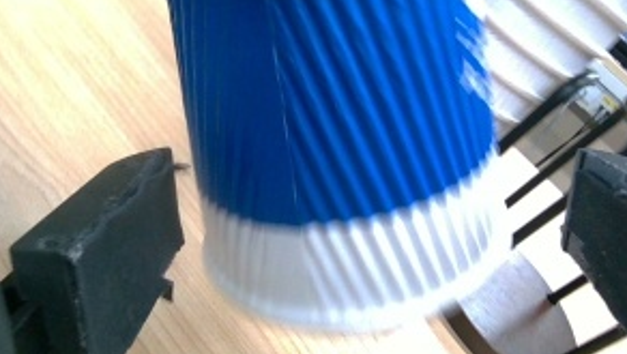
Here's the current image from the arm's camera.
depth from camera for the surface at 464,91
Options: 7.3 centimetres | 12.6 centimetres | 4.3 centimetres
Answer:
7.3 centimetres
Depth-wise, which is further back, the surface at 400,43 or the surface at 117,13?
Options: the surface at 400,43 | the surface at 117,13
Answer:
the surface at 117,13
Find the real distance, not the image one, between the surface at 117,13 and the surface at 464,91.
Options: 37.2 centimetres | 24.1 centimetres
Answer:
24.1 centimetres
